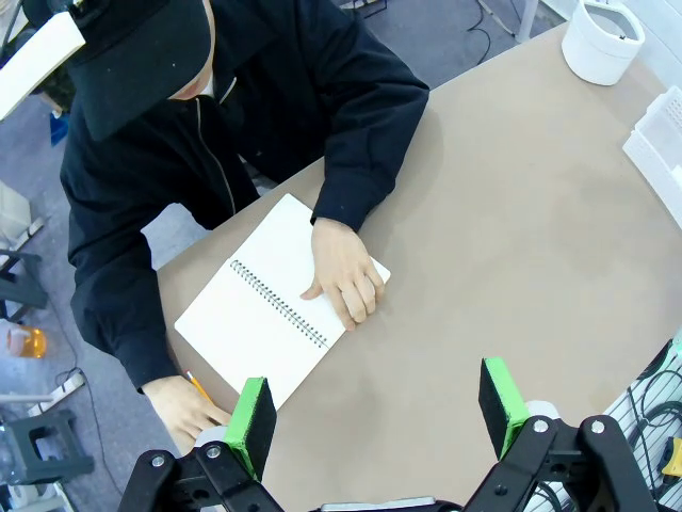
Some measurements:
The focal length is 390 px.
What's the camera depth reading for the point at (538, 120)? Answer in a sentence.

The point at (538, 120) lies at roughly 582 mm from the camera.

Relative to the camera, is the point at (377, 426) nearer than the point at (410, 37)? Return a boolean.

True

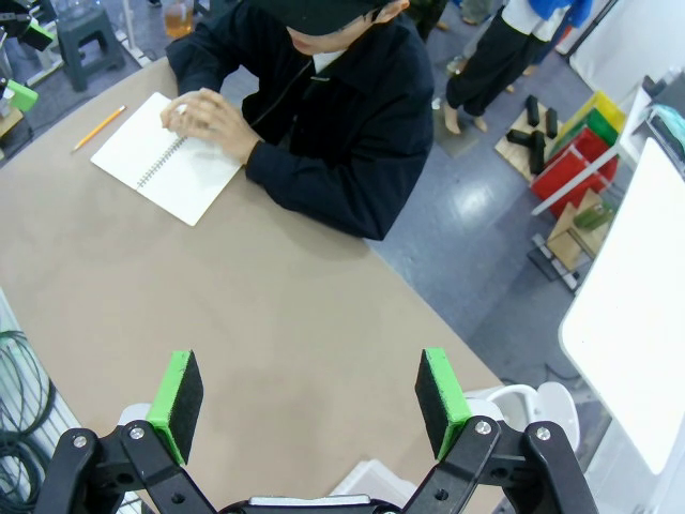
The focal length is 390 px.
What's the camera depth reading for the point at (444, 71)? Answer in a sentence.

The point at (444, 71) lies at roughly 2288 mm from the camera.

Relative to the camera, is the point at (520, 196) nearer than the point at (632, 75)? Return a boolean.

True

